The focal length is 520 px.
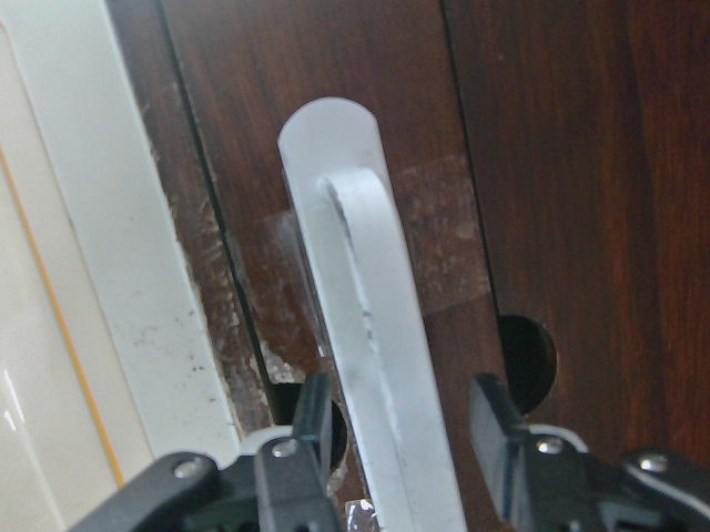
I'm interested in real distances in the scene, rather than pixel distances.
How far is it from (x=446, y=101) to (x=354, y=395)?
9.6cm

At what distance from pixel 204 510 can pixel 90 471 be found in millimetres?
89

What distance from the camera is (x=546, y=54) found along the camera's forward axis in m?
0.17

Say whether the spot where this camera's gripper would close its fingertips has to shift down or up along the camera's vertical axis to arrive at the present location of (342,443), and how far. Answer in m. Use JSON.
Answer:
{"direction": "down", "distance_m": 0.021}

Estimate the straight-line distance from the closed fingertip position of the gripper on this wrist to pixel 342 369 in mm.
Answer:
19

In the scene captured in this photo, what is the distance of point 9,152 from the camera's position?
0.474 ft

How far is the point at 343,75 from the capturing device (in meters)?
0.15

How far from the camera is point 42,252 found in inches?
5.92

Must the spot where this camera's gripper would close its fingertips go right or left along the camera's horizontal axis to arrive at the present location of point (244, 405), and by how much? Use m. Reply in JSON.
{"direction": "left", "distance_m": 0.049}

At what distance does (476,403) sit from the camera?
0.14 m

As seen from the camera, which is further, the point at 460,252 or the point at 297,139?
the point at 460,252

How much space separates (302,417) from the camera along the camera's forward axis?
0.407 ft

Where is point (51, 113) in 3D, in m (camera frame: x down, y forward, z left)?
(-0.042, 0.145, 0.087)

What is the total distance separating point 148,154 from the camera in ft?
0.49

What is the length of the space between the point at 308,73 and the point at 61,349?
11.1 centimetres

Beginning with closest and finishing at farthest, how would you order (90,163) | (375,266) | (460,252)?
1. (375,266)
2. (90,163)
3. (460,252)

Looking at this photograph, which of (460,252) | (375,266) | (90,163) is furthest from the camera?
(460,252)

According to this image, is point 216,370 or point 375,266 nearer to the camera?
point 375,266

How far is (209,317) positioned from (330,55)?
0.282 ft

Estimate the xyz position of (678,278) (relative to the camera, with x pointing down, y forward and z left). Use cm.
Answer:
(0.5, 18.9, -11.5)

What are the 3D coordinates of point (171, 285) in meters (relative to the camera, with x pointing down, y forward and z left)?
(0.007, 0.158, 0.059)

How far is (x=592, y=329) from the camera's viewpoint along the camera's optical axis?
0.612 ft

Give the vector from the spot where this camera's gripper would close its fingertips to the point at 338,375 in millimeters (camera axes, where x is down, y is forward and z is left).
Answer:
(-3, 8, 20)

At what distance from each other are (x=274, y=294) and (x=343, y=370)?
0.105ft

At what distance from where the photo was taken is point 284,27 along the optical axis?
0.491 ft

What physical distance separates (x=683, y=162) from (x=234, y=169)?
0.15m

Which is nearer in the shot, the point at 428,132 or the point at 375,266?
the point at 375,266
